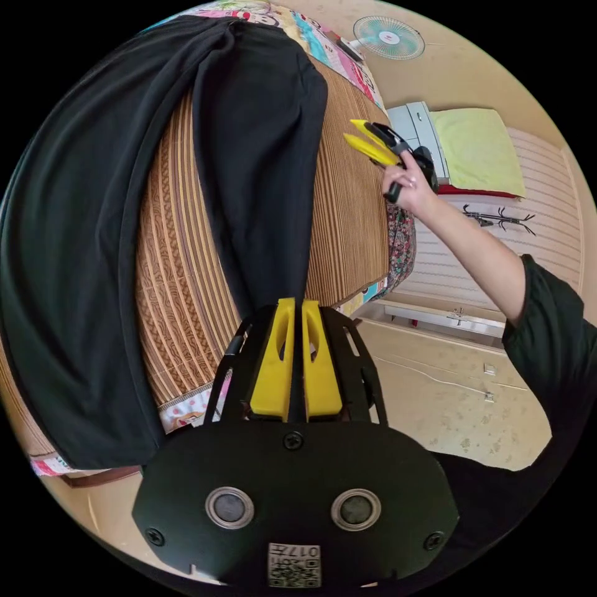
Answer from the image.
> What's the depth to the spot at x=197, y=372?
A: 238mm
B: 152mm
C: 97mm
A: 238mm
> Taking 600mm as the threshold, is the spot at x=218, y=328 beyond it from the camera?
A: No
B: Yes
A: No
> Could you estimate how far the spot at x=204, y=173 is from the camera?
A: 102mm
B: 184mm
B: 184mm
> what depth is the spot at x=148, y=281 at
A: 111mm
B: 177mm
B: 177mm
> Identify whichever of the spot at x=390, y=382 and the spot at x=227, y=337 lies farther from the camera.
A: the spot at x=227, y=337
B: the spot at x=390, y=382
B: the spot at x=390, y=382
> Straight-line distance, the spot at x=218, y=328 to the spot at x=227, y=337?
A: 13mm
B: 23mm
B: 23mm
